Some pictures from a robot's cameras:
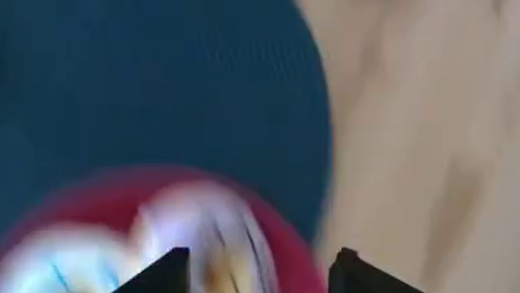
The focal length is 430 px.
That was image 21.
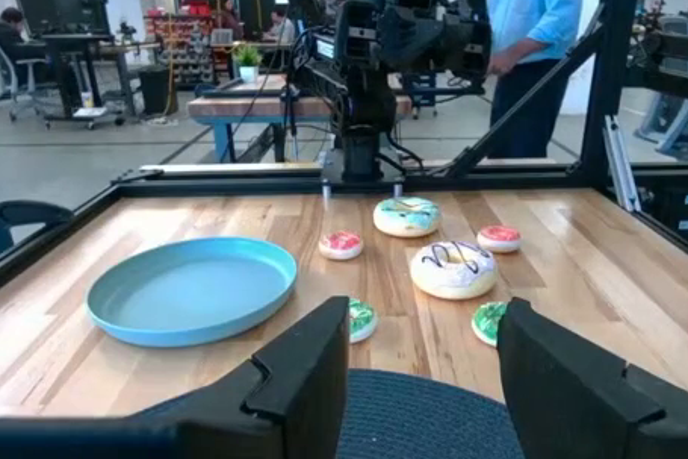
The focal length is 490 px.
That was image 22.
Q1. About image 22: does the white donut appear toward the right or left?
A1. Right

